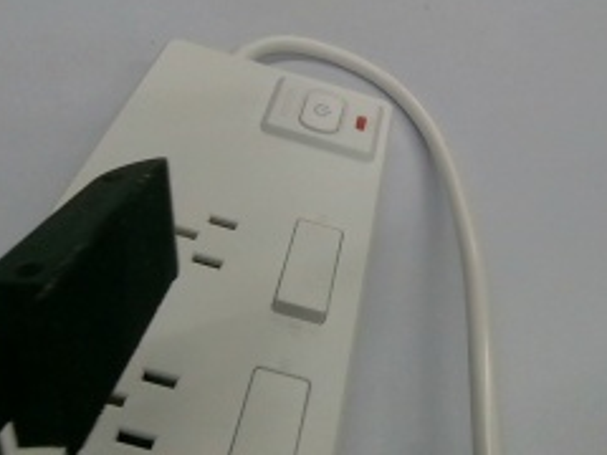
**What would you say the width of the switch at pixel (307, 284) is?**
around 1.3 cm

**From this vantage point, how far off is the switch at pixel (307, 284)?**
around 14.4 cm

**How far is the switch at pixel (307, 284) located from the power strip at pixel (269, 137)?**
around 5.3 cm

